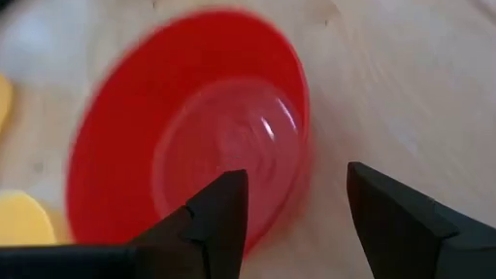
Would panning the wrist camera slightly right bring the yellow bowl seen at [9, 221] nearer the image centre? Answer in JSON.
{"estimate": "no"}
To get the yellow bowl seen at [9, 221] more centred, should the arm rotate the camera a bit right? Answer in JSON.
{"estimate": "no"}
